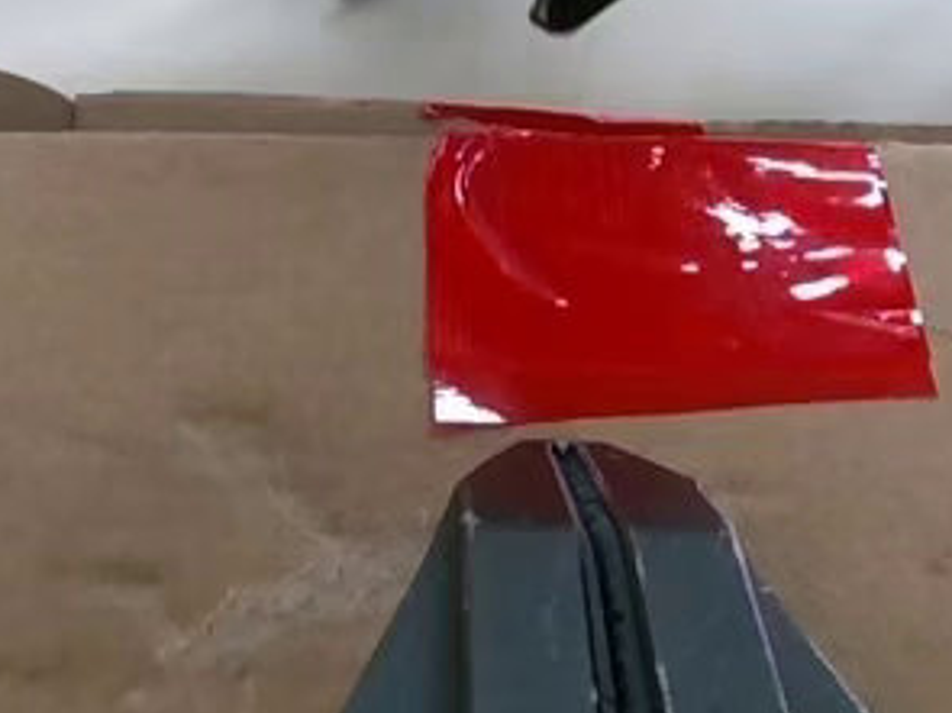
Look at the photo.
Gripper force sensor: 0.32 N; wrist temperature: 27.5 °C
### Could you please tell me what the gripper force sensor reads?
It reads 0.32 N.

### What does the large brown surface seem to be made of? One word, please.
Cardboard

### teleop here, will the red tape located at (676, 269) fit between the pads at 7.3 centimetres open? Answer yes or no.
Yes

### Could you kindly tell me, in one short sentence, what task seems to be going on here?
The robot seems to be working near a taped cardboard edge, though its exact goal isn't clear.

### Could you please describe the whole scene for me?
A dark gripper with a slit between its fingers reaches up from the bottom of the photo over a brown cardboard surface. A shiny red piece of tape or film is stuck to the cardboard and reaches its top edge. Beyond that edge is a blurry, pale area with the tip of something black at the top.

